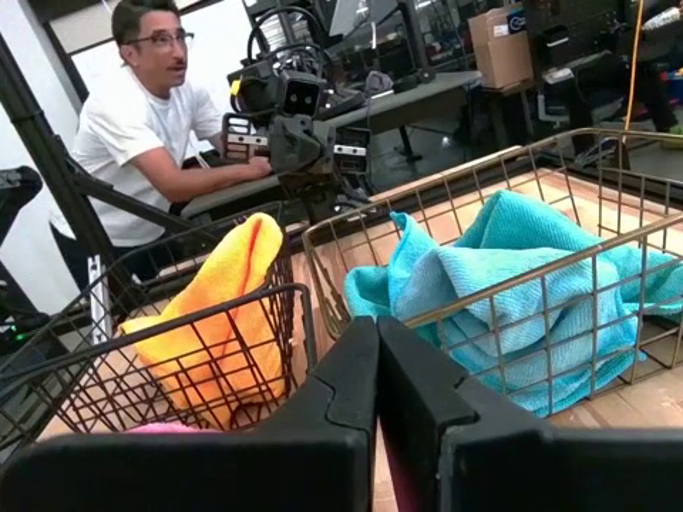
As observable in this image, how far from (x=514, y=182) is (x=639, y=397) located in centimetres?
47.5

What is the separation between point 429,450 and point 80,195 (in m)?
0.785

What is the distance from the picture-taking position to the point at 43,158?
674mm

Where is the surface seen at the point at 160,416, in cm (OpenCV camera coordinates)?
(-17.4, 15.3, 43.6)

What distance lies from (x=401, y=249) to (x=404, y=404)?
0.310m

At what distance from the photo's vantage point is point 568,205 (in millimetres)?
587

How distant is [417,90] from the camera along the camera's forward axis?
1196mm

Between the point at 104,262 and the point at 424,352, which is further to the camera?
the point at 104,262

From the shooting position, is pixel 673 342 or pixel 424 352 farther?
pixel 673 342

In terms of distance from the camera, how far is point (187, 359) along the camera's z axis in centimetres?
36.9

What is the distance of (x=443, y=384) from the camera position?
0.071 metres

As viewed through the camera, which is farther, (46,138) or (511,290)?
(46,138)

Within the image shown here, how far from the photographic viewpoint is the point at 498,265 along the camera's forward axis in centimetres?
25.4

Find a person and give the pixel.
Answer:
[157,114]

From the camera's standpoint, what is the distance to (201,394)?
377mm

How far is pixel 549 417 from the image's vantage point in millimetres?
302

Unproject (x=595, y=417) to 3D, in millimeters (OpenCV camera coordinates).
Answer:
(159, 102, 292)

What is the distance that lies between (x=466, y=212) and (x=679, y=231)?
270 mm
